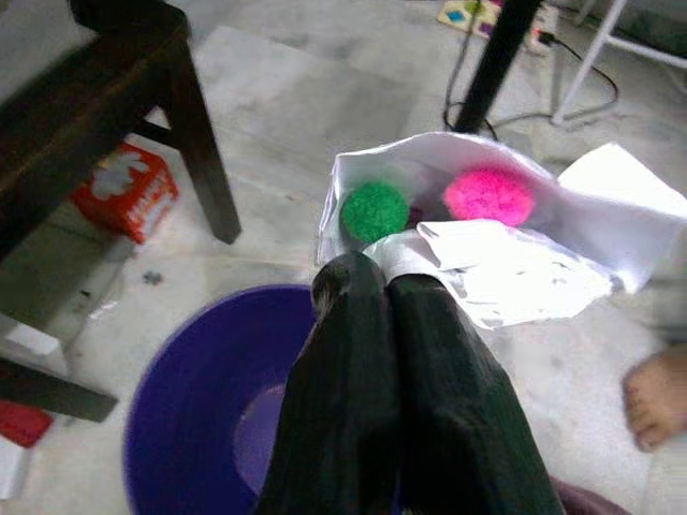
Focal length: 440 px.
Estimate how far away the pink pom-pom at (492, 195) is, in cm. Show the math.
Physical size ~ 2.5 cm
Endpoints: (446, 189), (534, 202)
Apparent size = sqrt((534 - 446)**2 + (202 - 189)**2) = 89 px
Distance from the camera = focal length * physical size / apparent size = 440 * 2.5 / 89 = 12.4 cm
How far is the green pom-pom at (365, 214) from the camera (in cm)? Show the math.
Physical size ~ 2.1 cm
Endpoints: (339, 226), (403, 198)
Apparent size = sqrt((403 - 339)**2 + (226 - 198)**2) = 70 px
Distance from the camera = focal length * physical size / apparent size = 440 * 2.1 / 70 = 13.2 cm
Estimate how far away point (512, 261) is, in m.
0.117
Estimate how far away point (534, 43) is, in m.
1.065
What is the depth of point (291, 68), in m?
0.983
